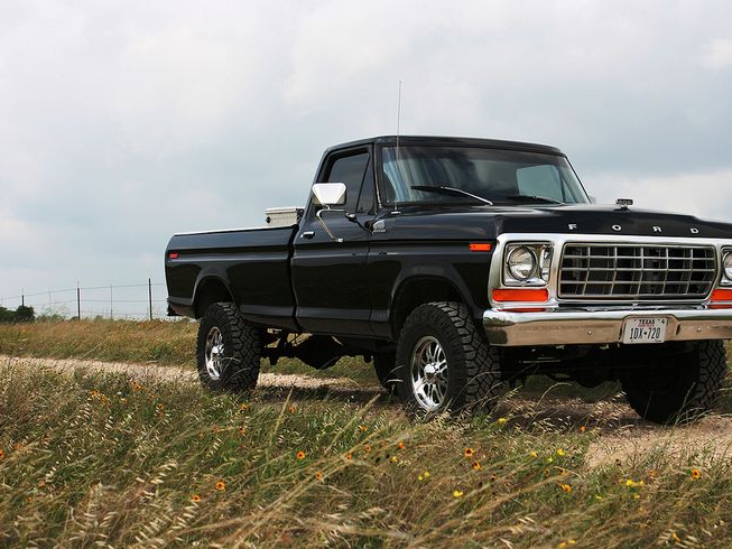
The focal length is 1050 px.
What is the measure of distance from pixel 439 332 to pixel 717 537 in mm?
2737

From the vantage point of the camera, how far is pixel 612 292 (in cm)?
703

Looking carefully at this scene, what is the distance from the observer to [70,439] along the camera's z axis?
6.05 m

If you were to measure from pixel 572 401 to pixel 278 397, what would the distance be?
2837 mm

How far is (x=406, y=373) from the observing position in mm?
7341

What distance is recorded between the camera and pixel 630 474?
5.26 meters

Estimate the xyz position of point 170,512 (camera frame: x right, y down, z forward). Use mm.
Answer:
(-794, 970, 4268)

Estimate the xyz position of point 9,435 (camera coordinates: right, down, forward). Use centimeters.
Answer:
(-211, 95, 623)

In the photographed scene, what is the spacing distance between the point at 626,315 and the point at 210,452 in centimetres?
301

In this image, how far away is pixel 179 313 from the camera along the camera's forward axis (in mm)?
11142

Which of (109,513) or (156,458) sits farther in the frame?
(156,458)

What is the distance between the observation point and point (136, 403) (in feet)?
23.6

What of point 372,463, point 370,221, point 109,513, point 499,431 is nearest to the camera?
point 109,513

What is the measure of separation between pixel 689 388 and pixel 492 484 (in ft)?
12.8

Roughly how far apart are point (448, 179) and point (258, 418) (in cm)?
261

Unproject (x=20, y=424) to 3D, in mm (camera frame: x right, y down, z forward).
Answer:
(-2168, 940, 6594)

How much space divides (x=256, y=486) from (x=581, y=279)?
9.51 ft

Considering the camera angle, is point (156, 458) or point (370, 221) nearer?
point (156, 458)

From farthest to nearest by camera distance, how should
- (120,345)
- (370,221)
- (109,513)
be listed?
(120,345), (370,221), (109,513)

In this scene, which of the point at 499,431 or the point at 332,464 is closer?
the point at 332,464

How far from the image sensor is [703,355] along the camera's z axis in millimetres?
8124

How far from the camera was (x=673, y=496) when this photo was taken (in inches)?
189

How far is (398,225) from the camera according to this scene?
754 centimetres
